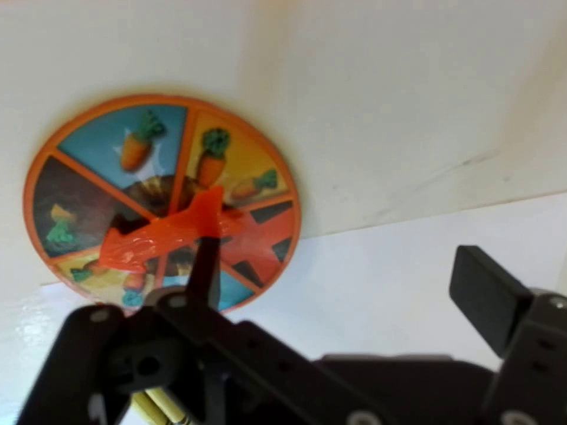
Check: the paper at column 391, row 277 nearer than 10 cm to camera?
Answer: No.
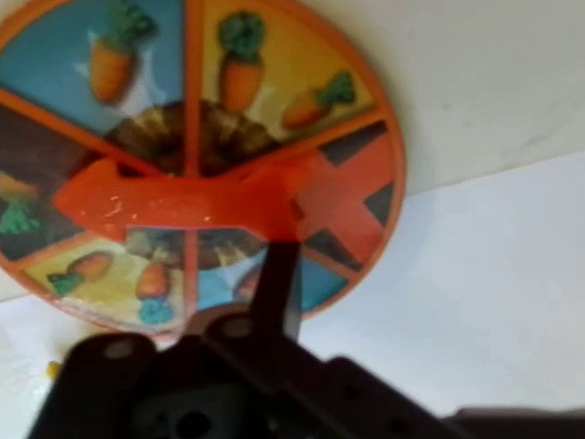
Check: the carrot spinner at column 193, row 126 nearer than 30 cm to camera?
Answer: Yes.
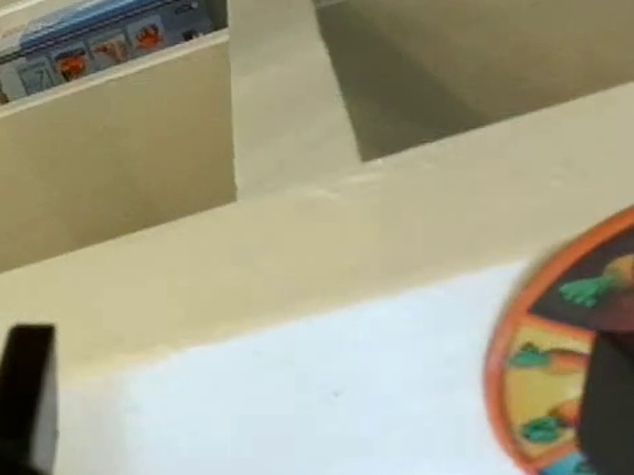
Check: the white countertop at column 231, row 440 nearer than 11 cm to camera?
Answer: No.
